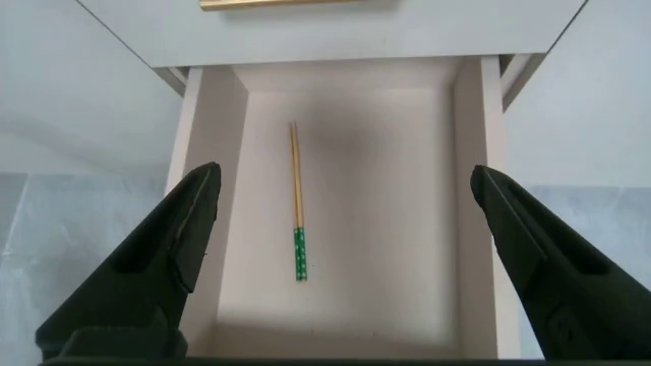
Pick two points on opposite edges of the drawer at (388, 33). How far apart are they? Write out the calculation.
Real size: about 37.2 cm
Endpoints: (114, 33), (559, 33)
Size in pixels = 559 - 114 = 445 px
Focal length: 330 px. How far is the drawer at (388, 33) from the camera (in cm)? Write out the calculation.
Distance from the camera = focal length * real size / size in pixels = 330 * 37.2 / 445 = 27.6 cm
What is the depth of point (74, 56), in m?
0.322
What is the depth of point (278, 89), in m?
0.512
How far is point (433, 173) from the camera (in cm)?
46.7
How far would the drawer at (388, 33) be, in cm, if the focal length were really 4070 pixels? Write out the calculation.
Distance from the camera = focal length * real size / size in pixels = 4070 * 37.2 / 445 = 340.2 cm
